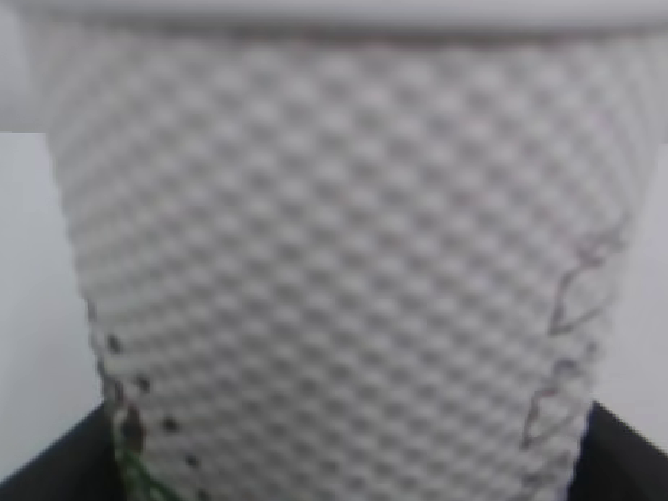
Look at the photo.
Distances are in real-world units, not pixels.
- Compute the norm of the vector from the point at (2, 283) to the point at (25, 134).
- 7.8 centimetres
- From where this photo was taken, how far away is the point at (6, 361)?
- 17.6 centimetres
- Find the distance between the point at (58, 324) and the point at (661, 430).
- 16.3 centimetres
